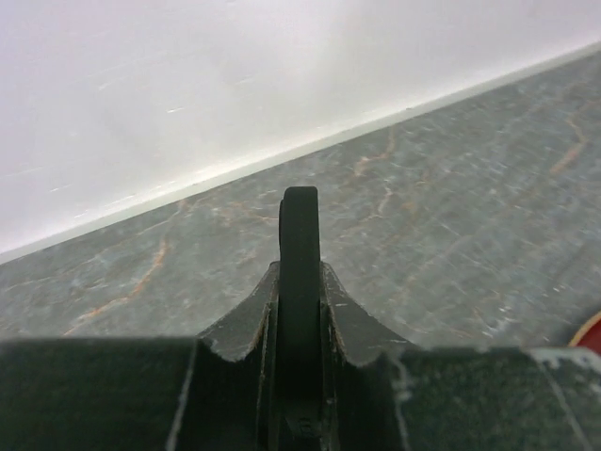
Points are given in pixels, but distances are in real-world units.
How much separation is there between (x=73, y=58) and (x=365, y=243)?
0.347 m

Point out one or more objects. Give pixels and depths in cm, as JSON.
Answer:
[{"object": "upright phone", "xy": [300, 226], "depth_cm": 12.0}]

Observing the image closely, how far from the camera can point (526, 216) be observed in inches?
16.21

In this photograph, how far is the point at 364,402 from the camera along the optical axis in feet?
0.164

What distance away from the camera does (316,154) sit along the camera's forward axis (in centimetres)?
50.3

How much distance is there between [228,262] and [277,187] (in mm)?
118

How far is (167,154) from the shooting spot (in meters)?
0.468

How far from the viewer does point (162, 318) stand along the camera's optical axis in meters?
0.389

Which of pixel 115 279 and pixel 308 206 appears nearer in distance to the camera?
pixel 308 206

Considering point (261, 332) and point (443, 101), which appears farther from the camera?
point (443, 101)

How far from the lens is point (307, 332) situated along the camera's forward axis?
101 mm

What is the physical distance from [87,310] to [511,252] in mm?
464

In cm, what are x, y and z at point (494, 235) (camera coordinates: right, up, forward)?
(21.4, -1.1, 40.2)

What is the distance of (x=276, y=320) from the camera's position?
0.097 m

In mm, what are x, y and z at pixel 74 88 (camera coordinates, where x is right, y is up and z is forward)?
(-228, 139, 372)

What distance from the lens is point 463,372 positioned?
0.105 feet

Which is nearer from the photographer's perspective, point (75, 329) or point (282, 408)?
point (282, 408)

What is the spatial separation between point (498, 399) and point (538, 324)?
383mm
